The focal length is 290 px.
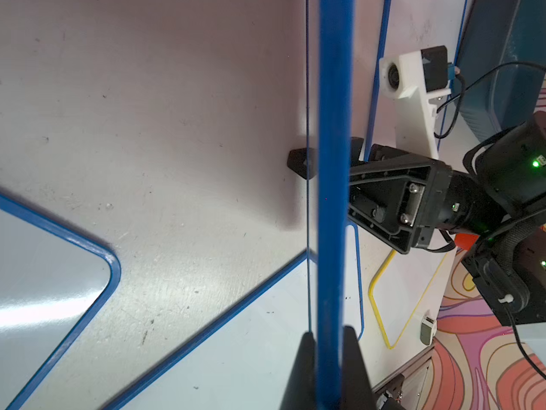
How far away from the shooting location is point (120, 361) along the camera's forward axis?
0.225m

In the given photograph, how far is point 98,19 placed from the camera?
16.1cm

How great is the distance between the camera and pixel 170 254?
0.733 ft

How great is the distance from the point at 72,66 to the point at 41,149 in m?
0.043

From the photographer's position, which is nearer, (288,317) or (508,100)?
(288,317)

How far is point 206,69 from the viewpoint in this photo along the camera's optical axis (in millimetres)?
200

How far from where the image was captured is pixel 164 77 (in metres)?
0.187

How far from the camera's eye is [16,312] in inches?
7.12

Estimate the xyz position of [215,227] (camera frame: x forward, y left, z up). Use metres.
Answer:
(0.240, 0.043, -0.016)

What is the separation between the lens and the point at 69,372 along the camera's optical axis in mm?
207

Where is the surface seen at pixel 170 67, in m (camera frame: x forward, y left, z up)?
(0.187, 0.062, 0.081)

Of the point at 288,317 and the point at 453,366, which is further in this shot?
the point at 453,366

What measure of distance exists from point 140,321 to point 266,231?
0.371 ft

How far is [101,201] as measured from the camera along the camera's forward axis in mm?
188

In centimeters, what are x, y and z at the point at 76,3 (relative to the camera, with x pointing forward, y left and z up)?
(15.5, 9.7, 9.5)

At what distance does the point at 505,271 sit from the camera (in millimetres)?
231

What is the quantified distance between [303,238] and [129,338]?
16.5 cm

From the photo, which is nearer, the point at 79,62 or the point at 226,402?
the point at 79,62

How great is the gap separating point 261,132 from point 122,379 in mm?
197

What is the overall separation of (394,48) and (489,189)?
18.8 centimetres

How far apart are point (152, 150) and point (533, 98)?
79.7 cm

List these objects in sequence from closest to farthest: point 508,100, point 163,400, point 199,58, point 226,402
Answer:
point 199,58
point 163,400
point 226,402
point 508,100

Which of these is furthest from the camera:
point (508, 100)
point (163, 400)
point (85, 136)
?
point (508, 100)
